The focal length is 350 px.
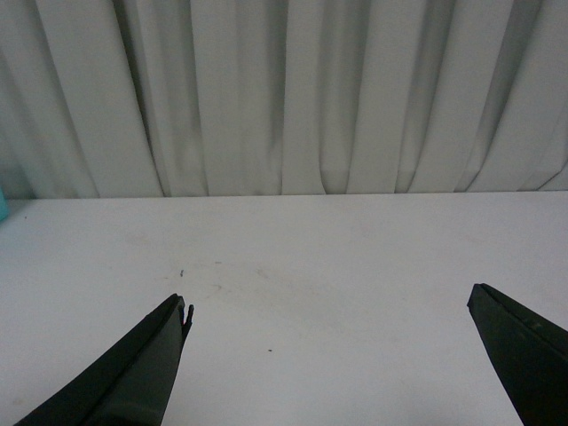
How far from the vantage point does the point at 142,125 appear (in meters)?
0.58

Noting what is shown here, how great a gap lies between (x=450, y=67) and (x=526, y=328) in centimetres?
56.5

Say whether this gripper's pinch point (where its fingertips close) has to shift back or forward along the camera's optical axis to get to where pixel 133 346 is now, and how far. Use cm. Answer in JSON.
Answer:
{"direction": "back", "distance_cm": 2.4}

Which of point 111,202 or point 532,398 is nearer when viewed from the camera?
point 532,398

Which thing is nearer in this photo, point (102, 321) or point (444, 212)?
point (102, 321)

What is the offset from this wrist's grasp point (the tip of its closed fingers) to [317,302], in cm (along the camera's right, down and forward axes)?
(3.5, 8.7, 35.7)

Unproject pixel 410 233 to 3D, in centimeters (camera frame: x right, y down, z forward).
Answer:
(21.3, 2.8, 59.7)

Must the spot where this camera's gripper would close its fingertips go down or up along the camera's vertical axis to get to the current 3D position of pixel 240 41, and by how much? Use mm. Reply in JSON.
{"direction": "up", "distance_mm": 279}

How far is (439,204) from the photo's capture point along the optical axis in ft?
2.23

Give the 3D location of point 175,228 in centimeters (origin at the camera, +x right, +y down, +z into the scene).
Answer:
(-18.7, 1.9, 60.7)

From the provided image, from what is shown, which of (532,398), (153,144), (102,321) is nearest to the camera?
(532,398)

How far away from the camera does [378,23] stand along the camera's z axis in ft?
1.65

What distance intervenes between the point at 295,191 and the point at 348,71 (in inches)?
8.83

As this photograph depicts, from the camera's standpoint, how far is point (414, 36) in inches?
20.07

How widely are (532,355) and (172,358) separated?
85 millimetres

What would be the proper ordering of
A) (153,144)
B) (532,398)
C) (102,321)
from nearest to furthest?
1. (532,398)
2. (102,321)
3. (153,144)

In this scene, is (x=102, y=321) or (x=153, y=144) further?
(x=153, y=144)

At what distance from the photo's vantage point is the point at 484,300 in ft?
0.31

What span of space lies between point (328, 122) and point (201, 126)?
0.21 m

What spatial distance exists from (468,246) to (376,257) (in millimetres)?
158

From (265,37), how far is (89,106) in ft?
0.97

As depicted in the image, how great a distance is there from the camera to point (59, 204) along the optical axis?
0.68m

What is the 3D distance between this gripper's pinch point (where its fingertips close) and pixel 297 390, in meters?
0.29

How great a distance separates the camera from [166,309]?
0.09 meters

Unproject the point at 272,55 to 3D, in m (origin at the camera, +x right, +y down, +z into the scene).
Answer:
(-0.017, -0.243, 0.527)

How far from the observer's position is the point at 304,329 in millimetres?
419

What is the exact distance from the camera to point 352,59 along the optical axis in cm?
54.6
